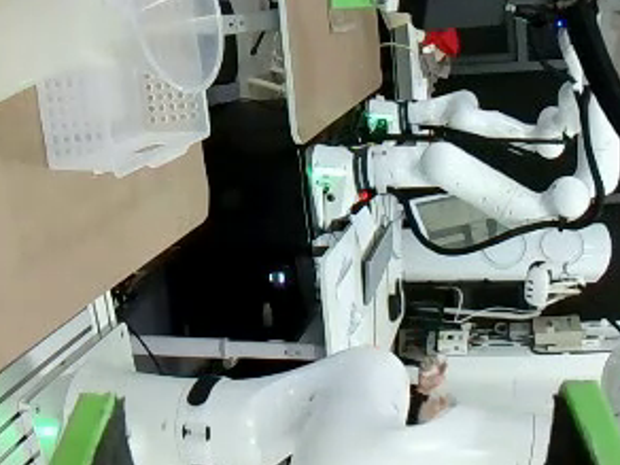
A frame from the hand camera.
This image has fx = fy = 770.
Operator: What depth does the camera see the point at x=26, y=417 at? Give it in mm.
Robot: 812 mm
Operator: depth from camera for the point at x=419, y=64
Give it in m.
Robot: 3.986 m
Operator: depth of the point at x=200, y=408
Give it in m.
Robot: 0.844 m
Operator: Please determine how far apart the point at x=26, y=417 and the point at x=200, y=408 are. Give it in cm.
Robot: 19.9 cm
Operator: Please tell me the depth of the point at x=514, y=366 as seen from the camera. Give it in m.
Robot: 4.741 m
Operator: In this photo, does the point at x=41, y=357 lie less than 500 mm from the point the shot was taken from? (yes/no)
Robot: no
